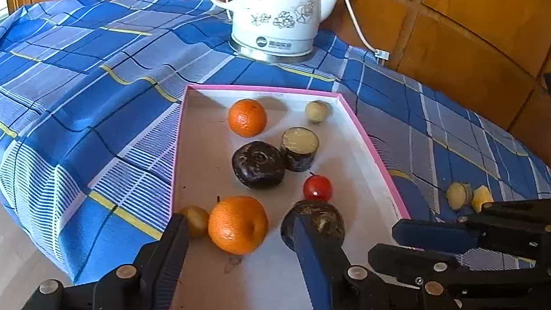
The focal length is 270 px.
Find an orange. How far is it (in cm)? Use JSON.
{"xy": [238, 224], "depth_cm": 16.8}
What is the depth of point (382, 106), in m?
0.37
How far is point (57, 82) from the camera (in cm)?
33.5
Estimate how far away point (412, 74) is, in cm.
50.7
